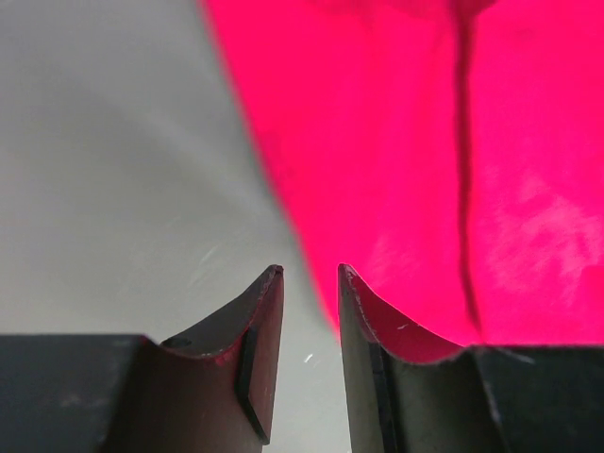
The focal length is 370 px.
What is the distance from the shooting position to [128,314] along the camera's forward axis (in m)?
0.190

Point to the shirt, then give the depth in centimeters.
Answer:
(425, 142), 16.5 centimeters

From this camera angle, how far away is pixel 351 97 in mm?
154

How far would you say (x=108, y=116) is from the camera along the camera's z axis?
152 millimetres

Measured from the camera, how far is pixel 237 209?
0.574 ft

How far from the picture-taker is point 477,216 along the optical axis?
0.600 feet

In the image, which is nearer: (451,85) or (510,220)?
(451,85)

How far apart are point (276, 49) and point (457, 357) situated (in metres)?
0.138

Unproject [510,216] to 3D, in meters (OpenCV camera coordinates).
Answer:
(0.103, -0.005, 0.186)

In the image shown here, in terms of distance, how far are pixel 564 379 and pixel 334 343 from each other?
191 millimetres

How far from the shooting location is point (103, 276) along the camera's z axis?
180mm

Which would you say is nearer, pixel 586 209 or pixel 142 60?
pixel 142 60

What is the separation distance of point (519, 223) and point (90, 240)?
0.696 ft

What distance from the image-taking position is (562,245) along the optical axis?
199mm

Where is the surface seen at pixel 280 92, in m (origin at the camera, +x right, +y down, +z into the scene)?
(-0.011, -0.055, 0.150)

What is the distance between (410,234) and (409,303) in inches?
1.66

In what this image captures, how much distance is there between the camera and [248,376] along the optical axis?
71 mm

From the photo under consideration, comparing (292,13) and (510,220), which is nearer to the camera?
(292,13)
